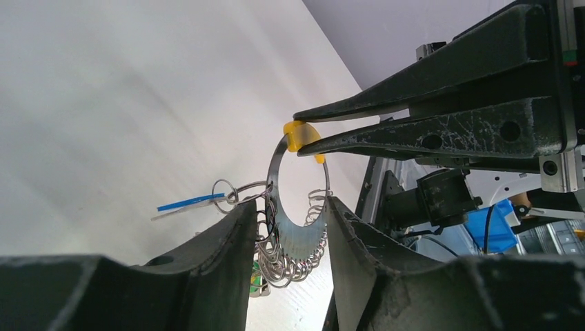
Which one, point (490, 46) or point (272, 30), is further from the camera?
point (272, 30)

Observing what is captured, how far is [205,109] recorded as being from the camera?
318mm

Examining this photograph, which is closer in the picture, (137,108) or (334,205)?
(334,205)

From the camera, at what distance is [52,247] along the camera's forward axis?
18.3 centimetres

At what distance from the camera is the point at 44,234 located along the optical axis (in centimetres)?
18.3

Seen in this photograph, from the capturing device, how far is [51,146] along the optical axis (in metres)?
0.203

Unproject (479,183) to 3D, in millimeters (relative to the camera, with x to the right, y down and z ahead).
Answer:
(269, 23, 431)

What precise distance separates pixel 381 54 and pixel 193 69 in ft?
1.655

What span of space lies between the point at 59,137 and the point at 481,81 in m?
0.258

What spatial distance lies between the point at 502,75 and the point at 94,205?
0.250m

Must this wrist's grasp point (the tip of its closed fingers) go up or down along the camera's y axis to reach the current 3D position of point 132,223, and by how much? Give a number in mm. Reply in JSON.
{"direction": "down", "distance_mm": 24}

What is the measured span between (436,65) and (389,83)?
2.3cm

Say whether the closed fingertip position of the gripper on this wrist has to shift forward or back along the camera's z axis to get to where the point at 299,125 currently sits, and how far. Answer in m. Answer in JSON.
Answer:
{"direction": "forward", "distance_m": 0.022}

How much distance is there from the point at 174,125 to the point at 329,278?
0.828ft

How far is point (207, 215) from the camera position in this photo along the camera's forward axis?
0.899ft

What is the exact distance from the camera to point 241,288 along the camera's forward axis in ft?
0.341

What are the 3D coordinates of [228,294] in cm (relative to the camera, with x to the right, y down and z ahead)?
(-1.9, 3.6, 8.5)

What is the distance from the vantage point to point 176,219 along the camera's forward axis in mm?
249

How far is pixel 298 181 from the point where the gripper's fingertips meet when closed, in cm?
24.3

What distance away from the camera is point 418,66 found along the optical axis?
13.8 cm

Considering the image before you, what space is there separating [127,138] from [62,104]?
48mm

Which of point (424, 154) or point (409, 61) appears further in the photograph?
point (409, 61)

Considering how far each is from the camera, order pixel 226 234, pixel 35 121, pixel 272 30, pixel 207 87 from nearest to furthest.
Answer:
1. pixel 226 234
2. pixel 35 121
3. pixel 207 87
4. pixel 272 30

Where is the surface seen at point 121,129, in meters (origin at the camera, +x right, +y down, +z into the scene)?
(-0.142, -0.032, 0.243)

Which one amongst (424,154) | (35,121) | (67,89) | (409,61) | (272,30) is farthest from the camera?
(409,61)

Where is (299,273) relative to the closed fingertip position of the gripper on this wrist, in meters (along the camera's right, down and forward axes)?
(0.005, 0.047, 0.032)

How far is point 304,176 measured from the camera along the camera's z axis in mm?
406
